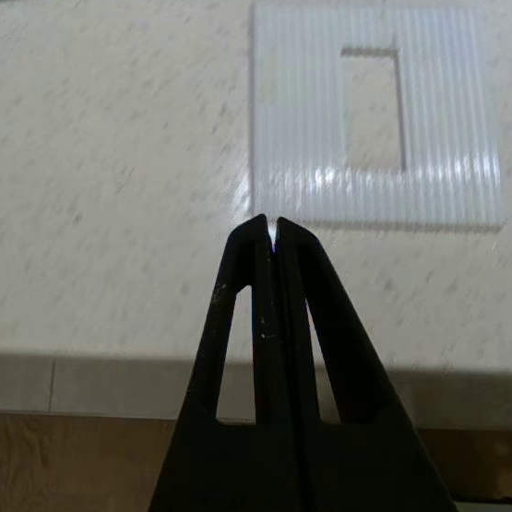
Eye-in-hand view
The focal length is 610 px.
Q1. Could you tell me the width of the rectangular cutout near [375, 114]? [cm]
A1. About 2.8 centimeters.

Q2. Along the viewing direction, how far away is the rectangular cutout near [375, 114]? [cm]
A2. About 31.1 centimeters.

